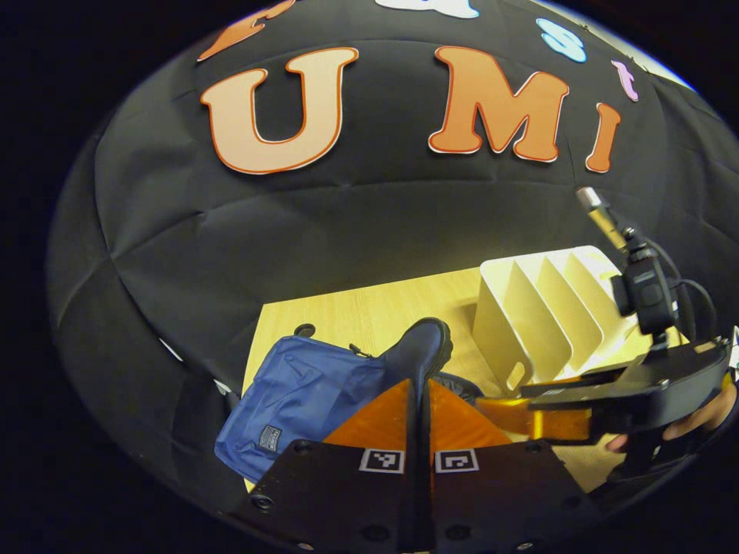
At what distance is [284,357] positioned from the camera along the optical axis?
1.309 ft

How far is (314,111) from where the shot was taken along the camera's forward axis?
1.173ft

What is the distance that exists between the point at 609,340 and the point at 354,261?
664 mm

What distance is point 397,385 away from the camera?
0.422ft

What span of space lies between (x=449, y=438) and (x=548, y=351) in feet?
1.33

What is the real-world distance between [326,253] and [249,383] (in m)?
0.41

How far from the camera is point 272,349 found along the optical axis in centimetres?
41.1

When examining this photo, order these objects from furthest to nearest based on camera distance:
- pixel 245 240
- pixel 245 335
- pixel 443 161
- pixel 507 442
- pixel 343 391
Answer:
pixel 245 335
pixel 245 240
pixel 443 161
pixel 343 391
pixel 507 442

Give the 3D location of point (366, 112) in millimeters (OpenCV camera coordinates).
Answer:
(-24, -353, 371)

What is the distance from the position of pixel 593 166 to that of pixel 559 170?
0.17 meters

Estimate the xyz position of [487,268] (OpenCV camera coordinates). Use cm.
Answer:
(22.8, -2.0, 43.9)

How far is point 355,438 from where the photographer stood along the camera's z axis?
0.08 meters

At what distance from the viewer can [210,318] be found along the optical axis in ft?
2.03

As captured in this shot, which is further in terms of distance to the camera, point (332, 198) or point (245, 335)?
point (245, 335)

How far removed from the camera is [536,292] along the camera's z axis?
37.9 cm

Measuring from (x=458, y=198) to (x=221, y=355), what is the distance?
0.88m

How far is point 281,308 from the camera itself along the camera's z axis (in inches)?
27.81

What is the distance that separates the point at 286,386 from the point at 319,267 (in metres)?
0.37

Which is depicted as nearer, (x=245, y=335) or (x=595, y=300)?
(x=595, y=300)

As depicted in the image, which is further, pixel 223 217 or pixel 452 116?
pixel 223 217

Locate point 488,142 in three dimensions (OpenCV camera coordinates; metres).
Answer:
(0.244, -0.343, 0.421)

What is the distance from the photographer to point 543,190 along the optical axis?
1.696 ft

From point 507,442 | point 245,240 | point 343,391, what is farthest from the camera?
point 245,240
